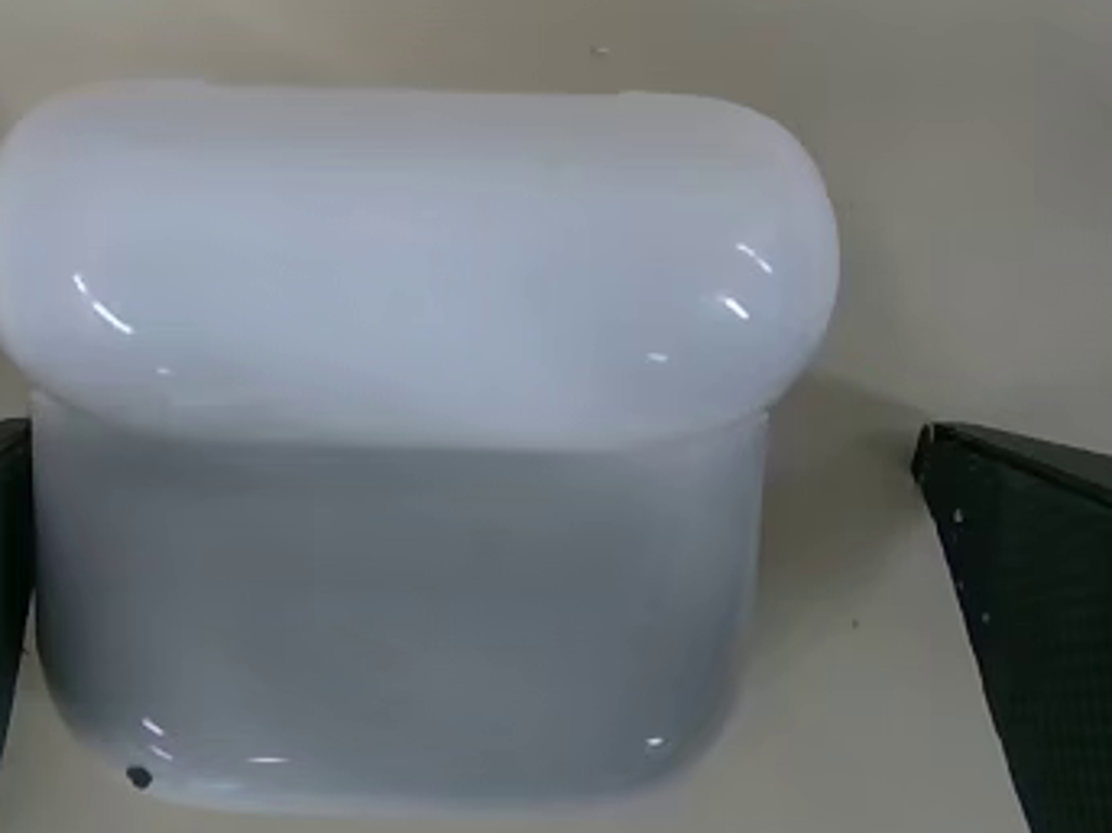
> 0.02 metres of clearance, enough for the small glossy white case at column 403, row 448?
No
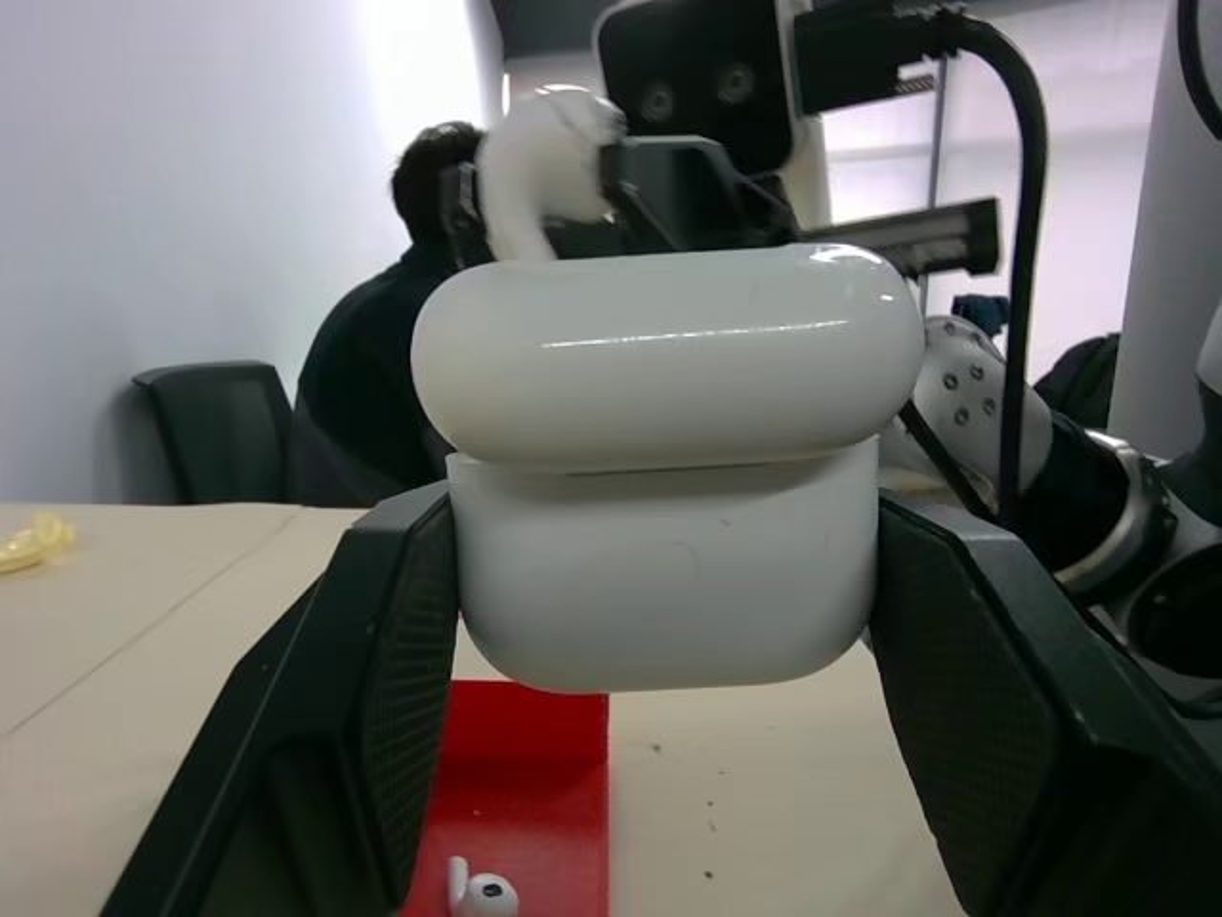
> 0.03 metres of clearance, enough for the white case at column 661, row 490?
No
